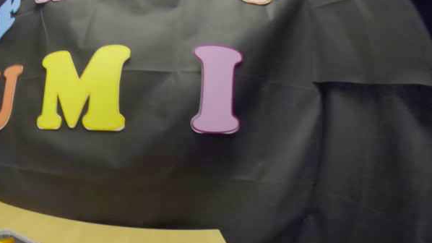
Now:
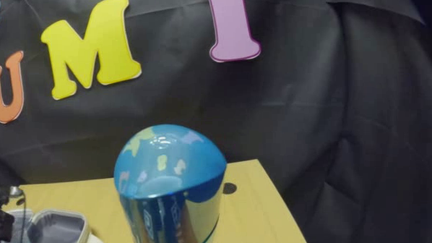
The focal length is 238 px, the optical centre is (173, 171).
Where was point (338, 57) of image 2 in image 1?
[315, 136]
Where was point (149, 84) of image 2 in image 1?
[129, 140]
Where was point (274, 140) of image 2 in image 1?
[240, 212]
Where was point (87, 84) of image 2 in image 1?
[71, 124]
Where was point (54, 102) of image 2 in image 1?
[37, 129]
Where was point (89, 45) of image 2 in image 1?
[83, 86]
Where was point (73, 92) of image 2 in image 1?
[56, 127]
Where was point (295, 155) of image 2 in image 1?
[259, 227]
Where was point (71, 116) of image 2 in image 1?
[50, 149]
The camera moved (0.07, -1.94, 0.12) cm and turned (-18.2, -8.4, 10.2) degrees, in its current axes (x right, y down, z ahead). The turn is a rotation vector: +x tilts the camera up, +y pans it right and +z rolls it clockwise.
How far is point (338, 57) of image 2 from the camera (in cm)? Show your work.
Match in image 1: (315, 136)
Lens distortion: too large to triangulate
Estimated depth ~ 60.4 cm
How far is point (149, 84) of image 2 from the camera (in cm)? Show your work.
Match in image 1: (129, 140)
Lens distortion: too large to triangulate
Estimated depth ~ 70.8 cm
